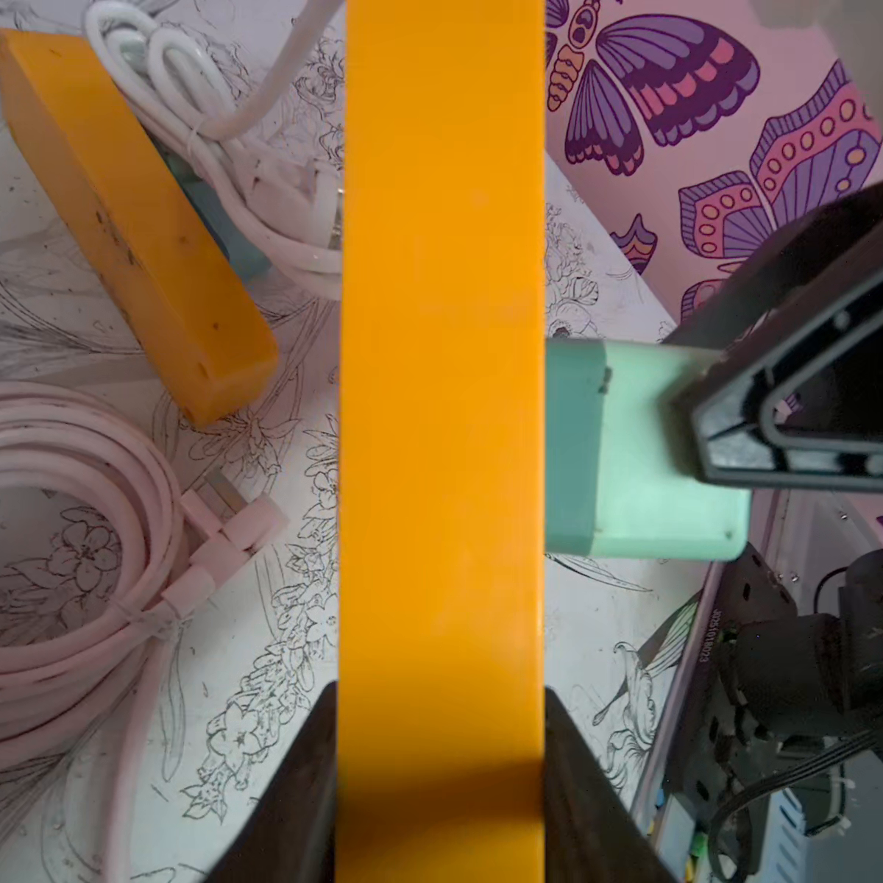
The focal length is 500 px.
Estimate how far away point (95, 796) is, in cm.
15.8
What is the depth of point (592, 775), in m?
0.064
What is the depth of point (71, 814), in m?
0.154
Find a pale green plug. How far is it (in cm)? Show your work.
Position in the image: (625, 451)
Endpoints: (645, 558), (649, 344)
Size in the image = √((649 − 645)² + (558 − 344)²) = 214 px
Physical size ≈ 3.7 cm
Distance from the camera = focal length × physical size ÷ size in the image = 500 × 3.7 ÷ 214 = 8.6 cm
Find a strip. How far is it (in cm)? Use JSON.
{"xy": [441, 382], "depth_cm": 6.9}
